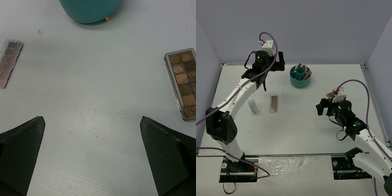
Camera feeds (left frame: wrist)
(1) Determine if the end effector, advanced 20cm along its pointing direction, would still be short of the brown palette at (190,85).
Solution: no
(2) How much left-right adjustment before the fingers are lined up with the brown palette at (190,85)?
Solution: 17.3cm to the right
